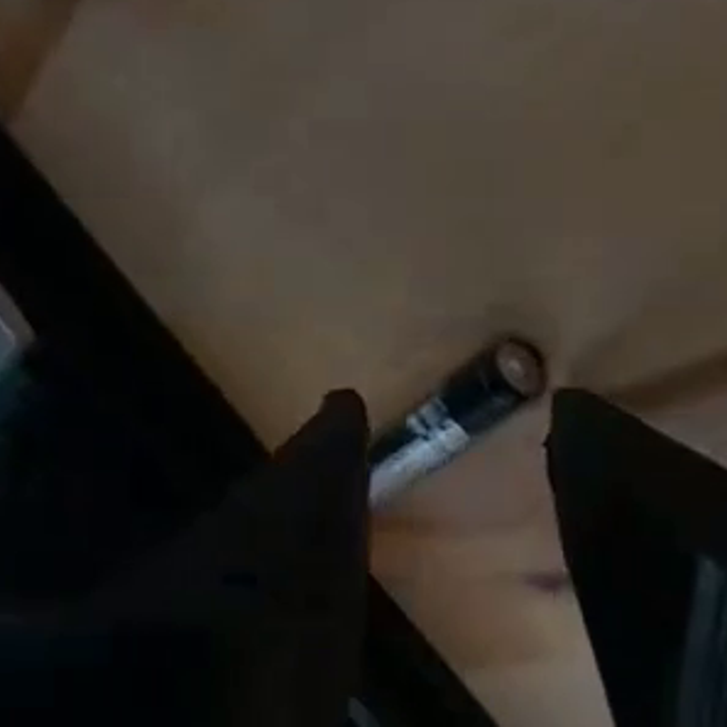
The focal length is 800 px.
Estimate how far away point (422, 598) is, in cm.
15.9
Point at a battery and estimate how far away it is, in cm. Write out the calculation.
Location: (500, 380)
Endpoints: (431, 394), (468, 445)
Apparent span = sqrt((468 - 431)**2 + (445 - 394)**2) = 63 px
Actual span ~ 1.0 cm
Depth = focal length * actual span / apparent span = 800 * 1.0 / 63 = 12.7 cm
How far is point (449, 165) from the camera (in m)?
0.105
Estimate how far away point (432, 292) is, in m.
0.117
